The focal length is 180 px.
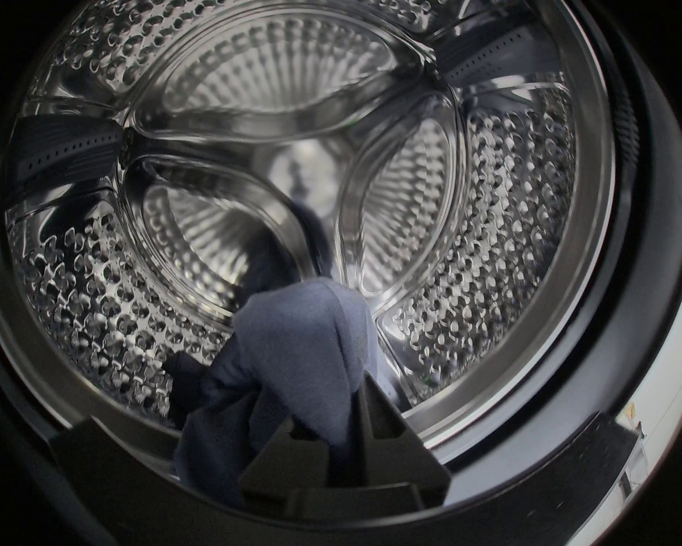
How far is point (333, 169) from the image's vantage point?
19.8 cm

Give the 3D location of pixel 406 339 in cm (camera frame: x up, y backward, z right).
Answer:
(-10.9, -27.9, 10.6)

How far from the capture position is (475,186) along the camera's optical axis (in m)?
0.23

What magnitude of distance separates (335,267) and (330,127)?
175mm

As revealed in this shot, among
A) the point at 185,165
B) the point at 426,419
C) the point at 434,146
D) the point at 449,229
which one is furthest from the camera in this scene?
the point at 449,229

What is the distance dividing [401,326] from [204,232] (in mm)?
323

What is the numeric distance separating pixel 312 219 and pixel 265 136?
0.365 ft

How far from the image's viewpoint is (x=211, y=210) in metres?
0.20

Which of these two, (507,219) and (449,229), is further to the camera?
(449,229)

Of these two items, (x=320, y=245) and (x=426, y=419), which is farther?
(x=320, y=245)

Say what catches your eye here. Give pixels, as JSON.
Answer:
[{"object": "cloth", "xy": [298, 342]}, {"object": "steel drum", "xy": [285, 71]}]

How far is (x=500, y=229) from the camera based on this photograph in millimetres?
200

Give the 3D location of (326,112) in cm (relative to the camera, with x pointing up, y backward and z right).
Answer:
(16.8, -15.7, -1.5)

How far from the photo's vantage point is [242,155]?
0.17 meters

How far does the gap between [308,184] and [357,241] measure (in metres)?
0.10

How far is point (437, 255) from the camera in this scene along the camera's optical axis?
1.002ft

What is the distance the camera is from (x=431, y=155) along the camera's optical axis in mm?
243

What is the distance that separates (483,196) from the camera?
0.721ft
